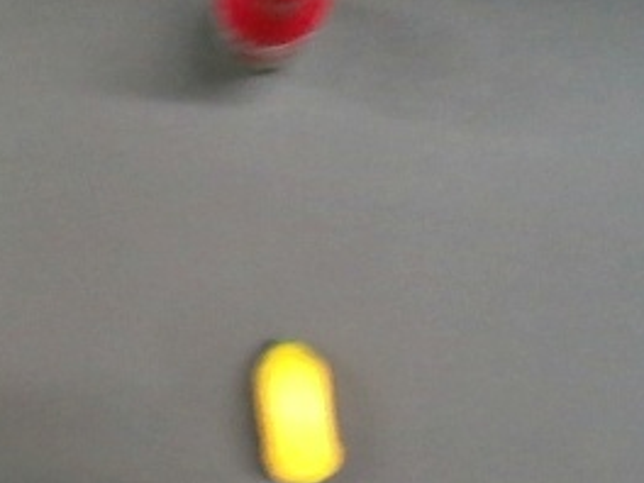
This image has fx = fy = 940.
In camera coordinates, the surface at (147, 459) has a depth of 562 millimetres.
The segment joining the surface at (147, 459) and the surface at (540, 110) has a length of 309 millimetres.
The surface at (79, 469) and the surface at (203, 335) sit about 115 millimetres from each other.
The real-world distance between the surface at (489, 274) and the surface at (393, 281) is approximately 56 millimetres.
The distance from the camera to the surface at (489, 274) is 578 millimetres.
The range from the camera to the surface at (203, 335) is 560 millimetres.
